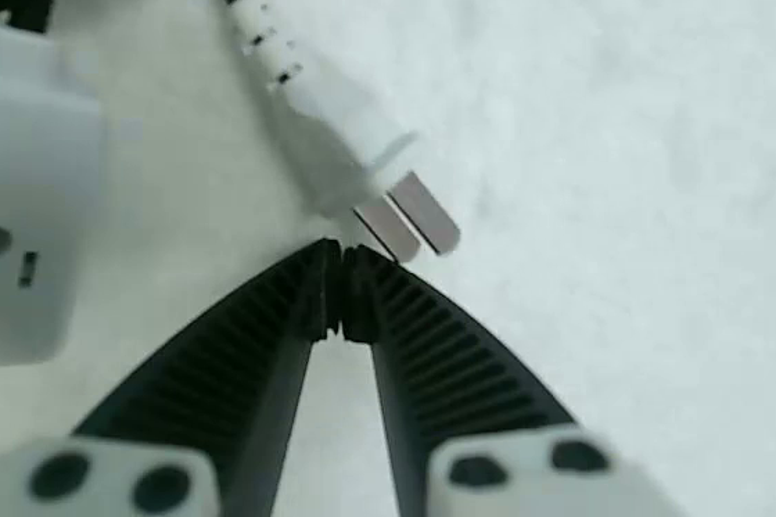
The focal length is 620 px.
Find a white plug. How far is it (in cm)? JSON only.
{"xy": [11, 128], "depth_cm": 9.6}
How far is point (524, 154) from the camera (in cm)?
12.1
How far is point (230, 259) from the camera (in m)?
0.13
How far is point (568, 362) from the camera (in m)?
0.14
